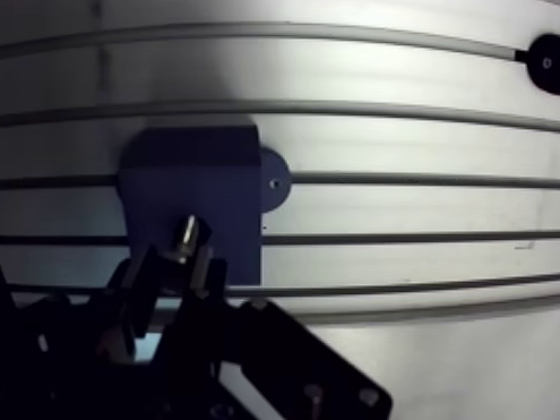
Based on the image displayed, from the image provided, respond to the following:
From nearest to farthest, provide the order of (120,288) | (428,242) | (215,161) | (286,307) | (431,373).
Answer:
(120,288), (215,161), (428,242), (286,307), (431,373)

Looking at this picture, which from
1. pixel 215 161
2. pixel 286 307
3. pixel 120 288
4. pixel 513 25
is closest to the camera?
pixel 120 288

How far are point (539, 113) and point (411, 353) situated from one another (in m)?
0.241

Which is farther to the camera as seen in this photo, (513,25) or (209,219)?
(513,25)

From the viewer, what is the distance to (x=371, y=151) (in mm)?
293

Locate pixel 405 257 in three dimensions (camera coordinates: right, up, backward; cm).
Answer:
(10.1, -3.8, -33.8)

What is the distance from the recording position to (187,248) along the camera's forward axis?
0.615ft

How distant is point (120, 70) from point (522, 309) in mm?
406

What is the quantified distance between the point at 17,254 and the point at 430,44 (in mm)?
355

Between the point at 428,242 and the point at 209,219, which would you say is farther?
the point at 428,242

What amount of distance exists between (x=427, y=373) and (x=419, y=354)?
0.033m

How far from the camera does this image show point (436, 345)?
1.241 feet

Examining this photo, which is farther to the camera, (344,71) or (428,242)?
(428,242)

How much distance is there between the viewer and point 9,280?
32.2 cm

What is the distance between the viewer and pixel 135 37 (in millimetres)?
249

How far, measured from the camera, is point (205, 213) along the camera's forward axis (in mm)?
227

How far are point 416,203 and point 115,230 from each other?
226 millimetres

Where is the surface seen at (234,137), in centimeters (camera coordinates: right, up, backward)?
(-2.7, 4.3, -25.6)

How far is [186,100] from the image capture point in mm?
268

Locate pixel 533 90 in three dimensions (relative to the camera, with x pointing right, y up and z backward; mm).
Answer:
(192, 91, -277)

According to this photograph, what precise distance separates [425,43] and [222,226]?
0.596 ft

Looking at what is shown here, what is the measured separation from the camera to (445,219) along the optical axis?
12.74 inches

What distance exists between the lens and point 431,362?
0.388 meters
